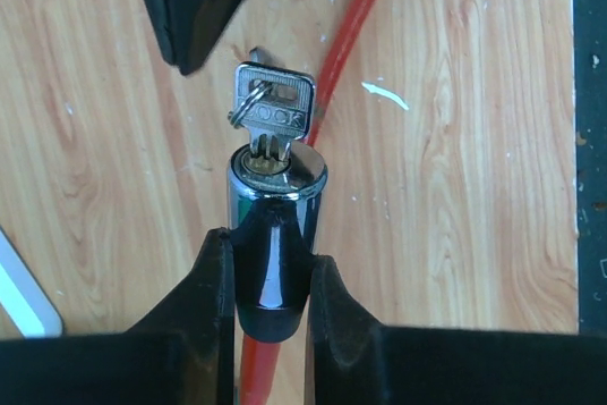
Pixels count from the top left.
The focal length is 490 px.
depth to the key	106 millimeters
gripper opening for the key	17 millimeters
